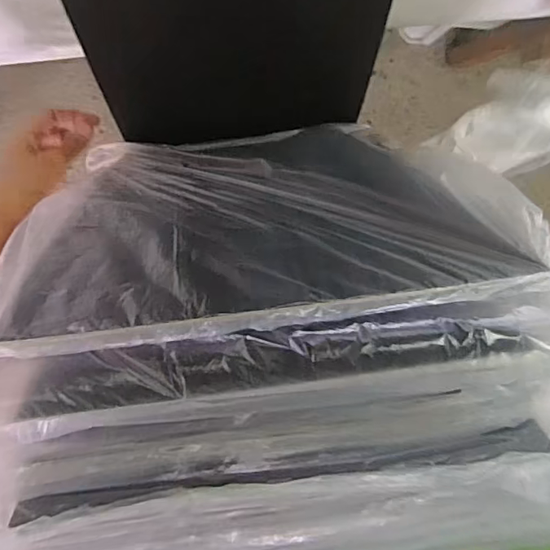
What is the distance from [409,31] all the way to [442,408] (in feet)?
3.615

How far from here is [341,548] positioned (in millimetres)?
233

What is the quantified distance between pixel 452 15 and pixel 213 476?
505 millimetres

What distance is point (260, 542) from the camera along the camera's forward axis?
0.759 feet

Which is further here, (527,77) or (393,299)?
(527,77)

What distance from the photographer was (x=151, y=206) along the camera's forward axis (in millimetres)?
331

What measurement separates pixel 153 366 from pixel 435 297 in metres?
0.128

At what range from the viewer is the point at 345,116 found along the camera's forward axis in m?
0.519

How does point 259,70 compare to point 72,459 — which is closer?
point 72,459

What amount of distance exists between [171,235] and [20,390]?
110mm

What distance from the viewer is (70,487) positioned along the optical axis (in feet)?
0.809

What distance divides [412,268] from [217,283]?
0.095m

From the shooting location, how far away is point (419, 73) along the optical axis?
1.166 m

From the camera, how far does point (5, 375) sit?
0.254 meters

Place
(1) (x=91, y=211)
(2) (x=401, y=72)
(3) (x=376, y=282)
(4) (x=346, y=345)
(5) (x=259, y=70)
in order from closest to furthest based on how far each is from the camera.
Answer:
(4) (x=346, y=345), (3) (x=376, y=282), (1) (x=91, y=211), (5) (x=259, y=70), (2) (x=401, y=72)

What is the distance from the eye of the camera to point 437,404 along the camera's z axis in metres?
0.260

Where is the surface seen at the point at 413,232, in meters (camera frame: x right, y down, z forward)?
(0.076, -0.024, 0.282)

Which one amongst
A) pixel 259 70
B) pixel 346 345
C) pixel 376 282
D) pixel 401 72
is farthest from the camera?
pixel 401 72

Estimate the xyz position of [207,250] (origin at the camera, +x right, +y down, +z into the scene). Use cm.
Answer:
(-3.6, -1.4, 27.4)

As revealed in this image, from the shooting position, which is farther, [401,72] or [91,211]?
[401,72]

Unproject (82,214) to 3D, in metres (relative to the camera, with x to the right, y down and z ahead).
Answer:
(-0.121, -0.039, 0.321)

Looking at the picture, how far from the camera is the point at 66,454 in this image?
0.247 m

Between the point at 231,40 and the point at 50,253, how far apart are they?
0.300m
